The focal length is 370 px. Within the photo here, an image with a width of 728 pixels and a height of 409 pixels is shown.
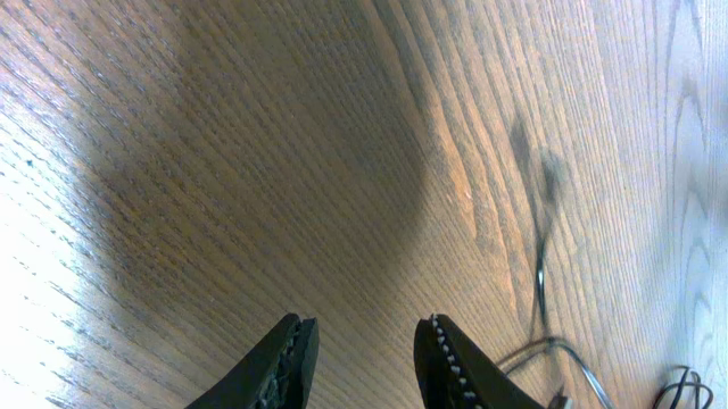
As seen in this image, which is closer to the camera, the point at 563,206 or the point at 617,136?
the point at 563,206

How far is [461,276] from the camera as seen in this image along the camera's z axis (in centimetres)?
19.3

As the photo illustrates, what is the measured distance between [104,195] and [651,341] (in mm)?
514

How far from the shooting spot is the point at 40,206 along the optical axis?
3.64 inches

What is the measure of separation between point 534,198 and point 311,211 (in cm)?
14.3

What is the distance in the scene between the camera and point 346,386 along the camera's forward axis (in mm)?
164

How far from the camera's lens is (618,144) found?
0.860 ft

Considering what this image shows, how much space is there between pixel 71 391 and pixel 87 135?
73 mm

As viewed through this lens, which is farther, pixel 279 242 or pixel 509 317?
pixel 509 317

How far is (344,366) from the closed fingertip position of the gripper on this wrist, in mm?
75

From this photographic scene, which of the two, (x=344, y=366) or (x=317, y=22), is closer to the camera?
(x=317, y=22)

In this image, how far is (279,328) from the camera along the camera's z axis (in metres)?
0.082

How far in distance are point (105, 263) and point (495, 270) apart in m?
0.182

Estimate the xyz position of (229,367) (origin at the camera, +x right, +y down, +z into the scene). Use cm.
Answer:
(-4.9, 5.8, 13.1)

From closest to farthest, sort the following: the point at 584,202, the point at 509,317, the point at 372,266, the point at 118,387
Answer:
the point at 118,387 → the point at 372,266 → the point at 509,317 → the point at 584,202

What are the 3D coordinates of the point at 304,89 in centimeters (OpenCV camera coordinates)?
(-2.1, -3.9, 12.5)

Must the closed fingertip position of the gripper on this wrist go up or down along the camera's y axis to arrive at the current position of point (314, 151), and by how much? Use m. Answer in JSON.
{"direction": "up", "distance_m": 0.053}

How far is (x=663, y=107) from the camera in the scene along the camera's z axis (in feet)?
0.961

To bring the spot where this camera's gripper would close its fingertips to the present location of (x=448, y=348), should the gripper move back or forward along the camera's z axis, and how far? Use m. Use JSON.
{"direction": "back", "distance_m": 0.020}

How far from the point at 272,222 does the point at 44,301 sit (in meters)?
0.064

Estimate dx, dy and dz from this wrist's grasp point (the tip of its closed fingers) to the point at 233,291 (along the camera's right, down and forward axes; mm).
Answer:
(-44, -4, 30)

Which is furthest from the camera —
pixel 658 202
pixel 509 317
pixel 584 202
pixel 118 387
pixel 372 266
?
pixel 658 202

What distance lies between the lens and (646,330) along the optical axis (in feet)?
1.261

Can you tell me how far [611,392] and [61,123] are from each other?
1.536 feet

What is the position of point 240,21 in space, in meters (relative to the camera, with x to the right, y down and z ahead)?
(-0.038, -0.055, 0.110)

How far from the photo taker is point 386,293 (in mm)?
165

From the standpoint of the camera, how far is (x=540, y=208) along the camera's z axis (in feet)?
0.728
